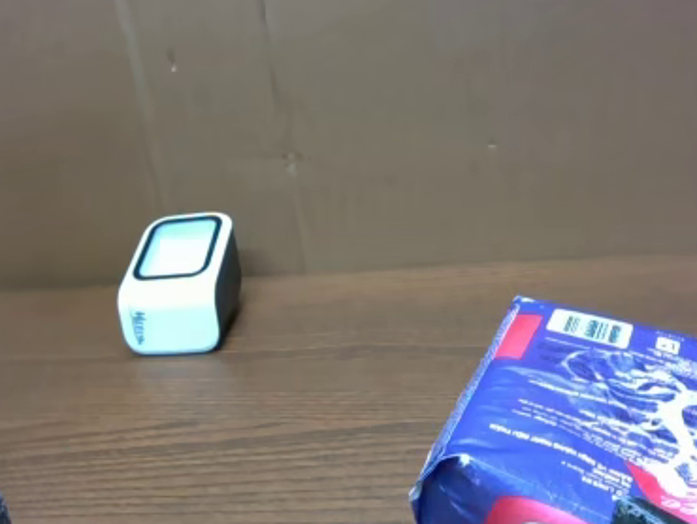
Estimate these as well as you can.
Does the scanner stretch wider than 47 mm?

Yep.

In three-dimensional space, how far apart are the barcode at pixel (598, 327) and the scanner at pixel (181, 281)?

351 mm.

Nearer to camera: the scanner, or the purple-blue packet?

The purple-blue packet.

